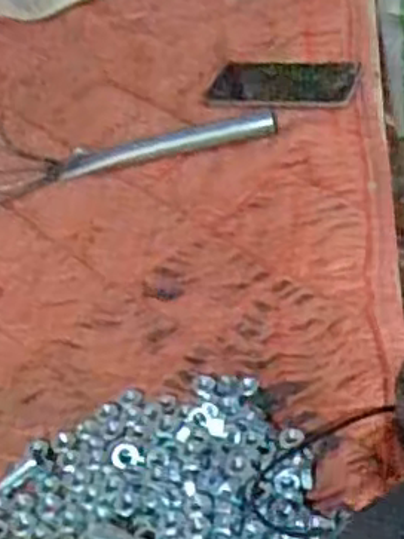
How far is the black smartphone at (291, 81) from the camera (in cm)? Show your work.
Edges: (208, 87), (356, 84)
Actual size across the view ≈ 15.0 cm
Size in the image = sqrt((356 - 208)^2 + (87 - 84)^2) = 148 px
Focal length ≈ 860 px
Depth = focal length * actual size / size in the image = 860 * 15.0 / 148 = 87.2 cm
